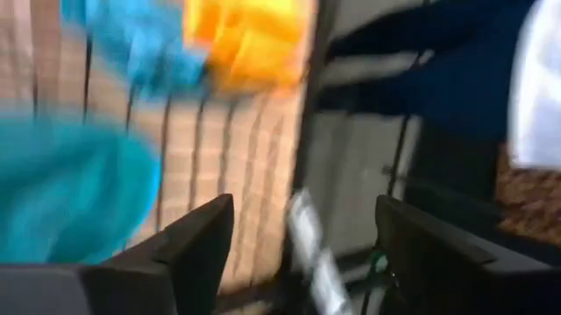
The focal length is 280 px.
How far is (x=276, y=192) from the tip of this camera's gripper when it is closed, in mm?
236

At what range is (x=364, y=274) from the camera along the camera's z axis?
19.67 inches

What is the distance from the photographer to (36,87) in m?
0.196

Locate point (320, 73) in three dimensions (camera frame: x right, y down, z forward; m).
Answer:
(0.044, -0.102, 0.333)

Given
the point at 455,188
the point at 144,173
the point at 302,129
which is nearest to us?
the point at 144,173

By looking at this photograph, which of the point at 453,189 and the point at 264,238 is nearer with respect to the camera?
the point at 264,238

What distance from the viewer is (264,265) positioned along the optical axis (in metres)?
0.356

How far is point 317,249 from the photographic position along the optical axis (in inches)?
13.87

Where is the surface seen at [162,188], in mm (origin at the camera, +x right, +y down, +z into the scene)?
(-110, 26, 259)

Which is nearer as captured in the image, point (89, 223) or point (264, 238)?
point (89, 223)

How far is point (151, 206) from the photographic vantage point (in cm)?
23.8

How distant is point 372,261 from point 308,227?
21.6 centimetres

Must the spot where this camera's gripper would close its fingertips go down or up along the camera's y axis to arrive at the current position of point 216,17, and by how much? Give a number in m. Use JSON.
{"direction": "up", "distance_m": 0.126}

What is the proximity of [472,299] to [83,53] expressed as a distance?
25.9 centimetres

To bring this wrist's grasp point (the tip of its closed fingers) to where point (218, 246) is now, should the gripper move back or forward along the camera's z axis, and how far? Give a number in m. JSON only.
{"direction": "back", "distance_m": 0.022}

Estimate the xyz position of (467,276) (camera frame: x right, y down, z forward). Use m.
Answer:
(0.041, 0.026, 0.062)

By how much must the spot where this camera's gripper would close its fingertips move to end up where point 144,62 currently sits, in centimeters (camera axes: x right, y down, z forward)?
(-10.1, -8.3, 7.5)

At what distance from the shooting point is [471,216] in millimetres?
1712

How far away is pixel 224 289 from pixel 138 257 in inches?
11.73

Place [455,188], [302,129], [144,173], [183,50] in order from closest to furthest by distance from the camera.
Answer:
[183,50]
[144,173]
[302,129]
[455,188]

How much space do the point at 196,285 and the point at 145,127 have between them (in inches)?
7.96

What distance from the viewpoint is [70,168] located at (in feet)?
0.680

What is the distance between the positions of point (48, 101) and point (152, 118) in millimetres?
70

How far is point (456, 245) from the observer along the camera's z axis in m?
0.067

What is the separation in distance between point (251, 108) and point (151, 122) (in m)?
0.097

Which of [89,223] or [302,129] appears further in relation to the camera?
[302,129]

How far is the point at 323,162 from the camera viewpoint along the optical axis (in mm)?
1588
